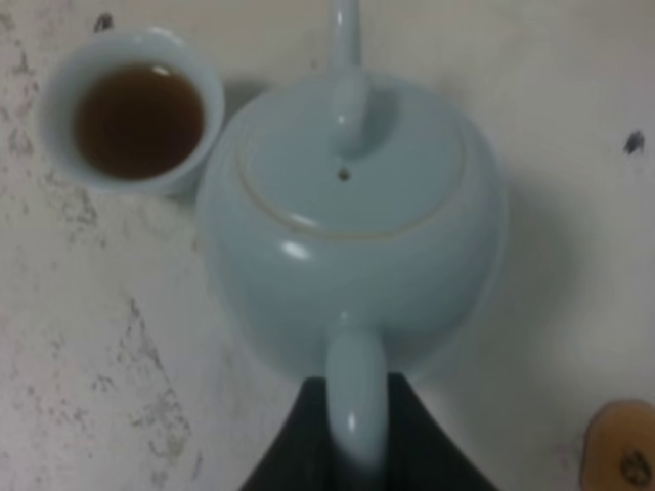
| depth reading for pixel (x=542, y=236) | 21.7 cm |
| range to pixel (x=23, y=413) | 20.5 cm |
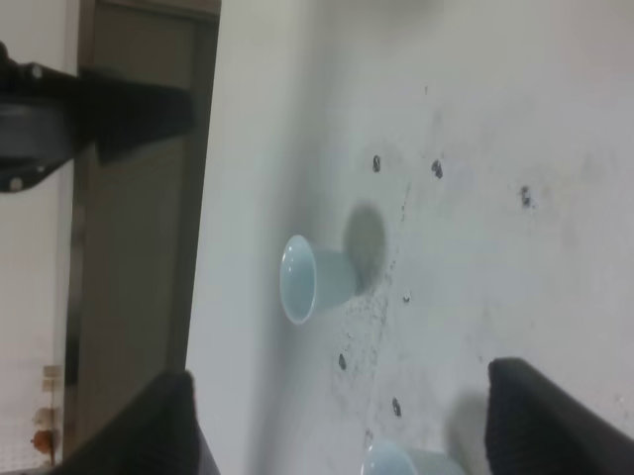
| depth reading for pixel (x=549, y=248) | 25.9 cm |
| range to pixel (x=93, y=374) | 125.7 cm |
